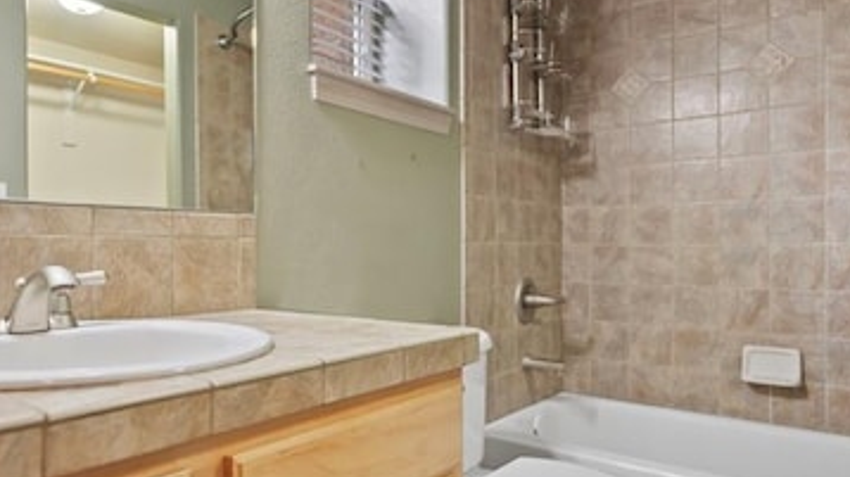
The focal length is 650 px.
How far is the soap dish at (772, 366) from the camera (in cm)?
222.7
